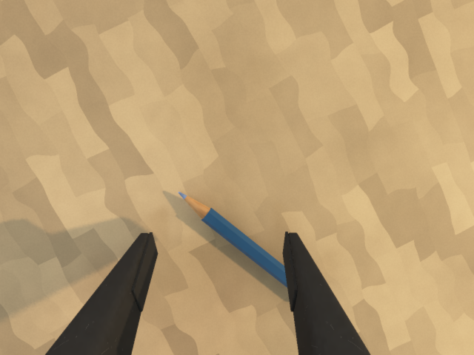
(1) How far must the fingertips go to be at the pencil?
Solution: The pencil lies roughly 30 mm from the fingertips.
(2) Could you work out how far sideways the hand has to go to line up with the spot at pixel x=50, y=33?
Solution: To line the gripper up with the spot at pixel x=50, y=33, it needs to move 90 mm to the left.
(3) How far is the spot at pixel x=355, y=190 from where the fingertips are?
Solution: The straight-line distance between the gripper tips and the spot at pixel x=355, y=190 is 90 mm.
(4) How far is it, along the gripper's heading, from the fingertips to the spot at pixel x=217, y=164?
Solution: Along the tool axis, the spot at pixel x=217, y=164 sits beyond the tool tip by 48 mm.
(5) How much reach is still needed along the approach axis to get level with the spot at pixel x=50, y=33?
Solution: The fingertips would draw even with the spot at pixel x=50, y=33 after a forward move of 79 mm.
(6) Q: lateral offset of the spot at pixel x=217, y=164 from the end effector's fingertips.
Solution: The sideways correction needed to align the end effector with the spot at pixel x=217, y=164 is 3 mm to the left.
